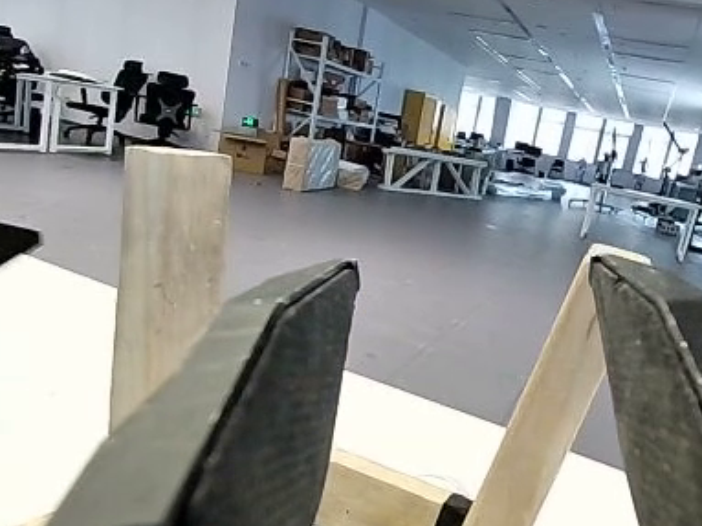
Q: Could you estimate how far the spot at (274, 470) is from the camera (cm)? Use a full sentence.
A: As far as I can tell, the spot at (274, 470) is 7.3 cm from the camera.
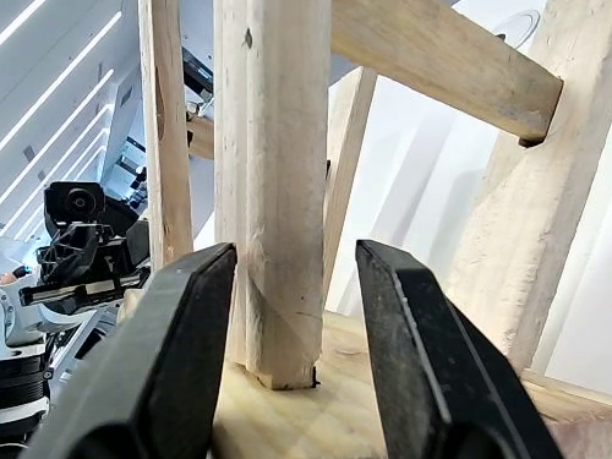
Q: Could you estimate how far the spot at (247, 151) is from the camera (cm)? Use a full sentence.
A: As far as I can tell, the spot at (247, 151) is 9.8 cm from the camera.
